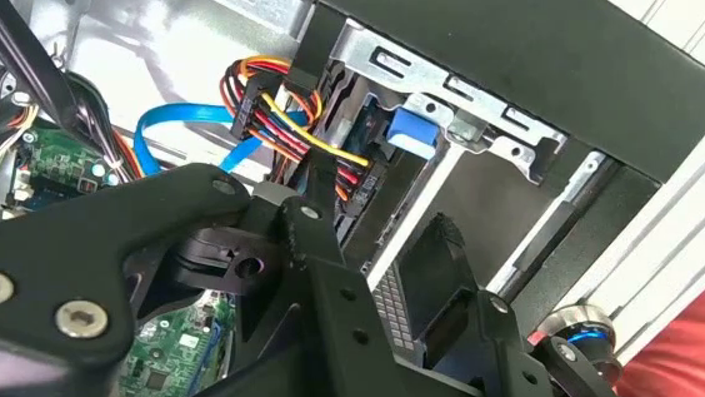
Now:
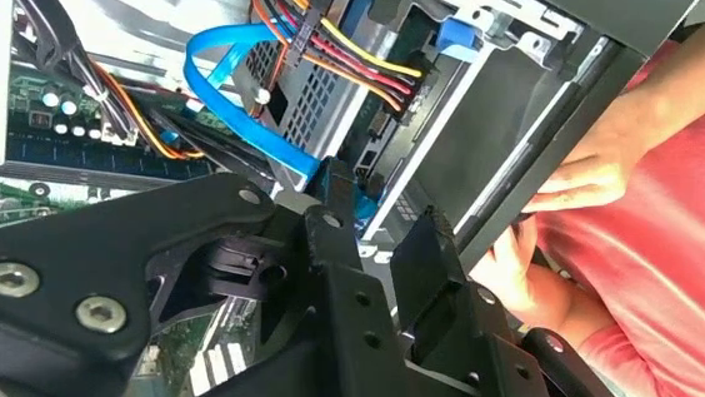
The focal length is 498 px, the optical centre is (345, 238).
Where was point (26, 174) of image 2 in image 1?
hidden
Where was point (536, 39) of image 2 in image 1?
[515, 146]
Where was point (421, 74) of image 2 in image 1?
[369, 163]
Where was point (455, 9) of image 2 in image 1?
[405, 98]
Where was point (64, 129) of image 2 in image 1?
hidden
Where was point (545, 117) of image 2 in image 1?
[533, 238]
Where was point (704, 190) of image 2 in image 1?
out of view
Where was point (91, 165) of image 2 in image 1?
hidden
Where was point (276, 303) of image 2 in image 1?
on the gripper
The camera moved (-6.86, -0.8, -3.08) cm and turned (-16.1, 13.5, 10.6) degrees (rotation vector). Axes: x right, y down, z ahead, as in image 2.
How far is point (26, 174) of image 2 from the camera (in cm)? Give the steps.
In image 1: hidden, so can't triangulate
Depth by eye ≈ 29.1 cm
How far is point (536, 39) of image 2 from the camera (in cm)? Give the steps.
In image 1: (515, 146)
Lens distortion: small
With the camera's turn undone = (515, 146) rotated by (16.1, -13.5, -10.6) degrees = (368, -24)
Parallax in x = 368 − 536 = -168 px
Pixels from centre = 368 − 345 = 23 px
Depth = (focal length × move right − pixels from centre × move ahead) / parallax = (498 × (-6.86) − 23 × (-3.08)) / (-168) = (-3416.28 − (-70.84)) / (-168) = -3345.44 / (-168) = 19.9 cm
